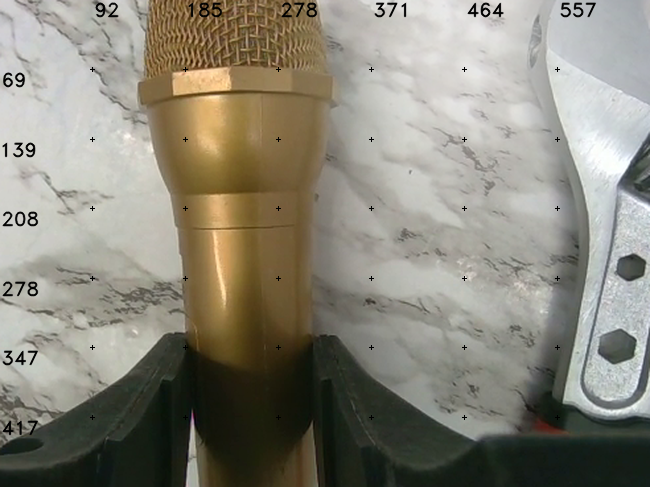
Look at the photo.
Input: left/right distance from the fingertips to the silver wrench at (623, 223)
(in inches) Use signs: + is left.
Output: -3.7
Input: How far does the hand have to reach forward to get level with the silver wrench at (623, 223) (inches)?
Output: 0.5
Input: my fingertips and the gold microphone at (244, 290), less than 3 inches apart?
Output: yes
